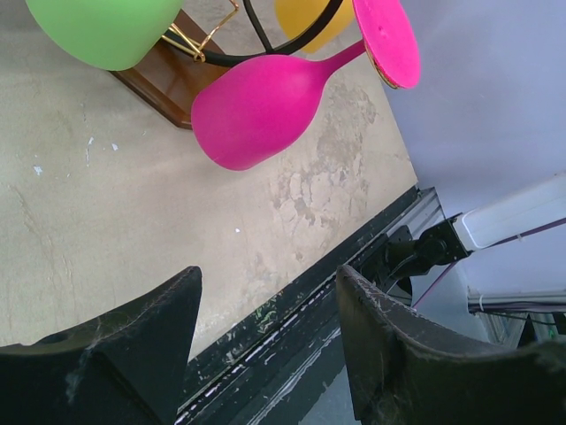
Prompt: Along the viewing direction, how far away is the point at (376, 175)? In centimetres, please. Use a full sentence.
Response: The camera depth at the point at (376, 175) is 67.9 cm.

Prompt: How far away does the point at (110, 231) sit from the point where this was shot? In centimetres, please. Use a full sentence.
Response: The point at (110, 231) has a depth from the camera of 32.6 cm.

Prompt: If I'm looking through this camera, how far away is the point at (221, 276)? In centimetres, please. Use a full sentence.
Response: From the look of it, the point at (221, 276) is 39.9 cm from the camera.

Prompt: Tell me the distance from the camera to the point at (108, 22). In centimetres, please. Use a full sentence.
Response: The distance from the camera to the point at (108, 22) is 20.8 cm.

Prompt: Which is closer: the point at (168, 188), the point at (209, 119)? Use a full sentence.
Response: Of the two, the point at (168, 188) and the point at (209, 119), the one nearest the camera is the point at (209, 119).

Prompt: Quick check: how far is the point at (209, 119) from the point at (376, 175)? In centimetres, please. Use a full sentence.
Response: The point at (209, 119) and the point at (376, 175) sit about 46.6 cm from each other.

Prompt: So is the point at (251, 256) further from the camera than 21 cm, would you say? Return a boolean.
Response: true

